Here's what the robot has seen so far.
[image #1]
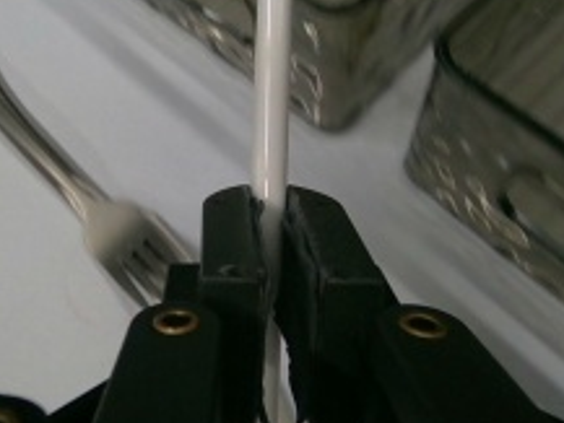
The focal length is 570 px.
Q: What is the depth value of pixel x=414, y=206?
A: 0.210 m or so.
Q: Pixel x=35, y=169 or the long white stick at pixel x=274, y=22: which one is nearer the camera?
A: The long white stick at pixel x=274, y=22 is closer.
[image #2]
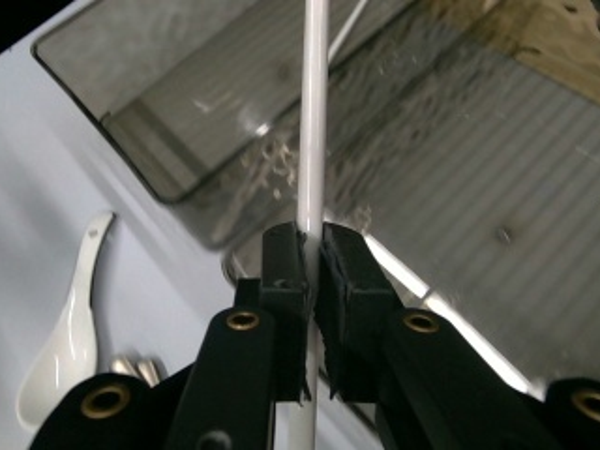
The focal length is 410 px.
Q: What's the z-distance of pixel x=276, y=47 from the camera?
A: Somewhere near 0.314 m.
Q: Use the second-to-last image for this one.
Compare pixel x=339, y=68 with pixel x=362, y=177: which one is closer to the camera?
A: Pixel x=339, y=68, I think.
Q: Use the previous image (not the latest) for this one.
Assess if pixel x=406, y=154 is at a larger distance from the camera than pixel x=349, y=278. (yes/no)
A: yes
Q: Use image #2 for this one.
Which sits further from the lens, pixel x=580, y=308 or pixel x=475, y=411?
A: Pixel x=580, y=308 is the farther one.
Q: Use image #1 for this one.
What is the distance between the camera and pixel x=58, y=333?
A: About 0.204 m.
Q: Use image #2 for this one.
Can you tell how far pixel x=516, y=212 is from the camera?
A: That's 0.246 m.
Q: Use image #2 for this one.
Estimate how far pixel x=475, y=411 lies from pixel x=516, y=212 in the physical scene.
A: About 0.222 m apart.
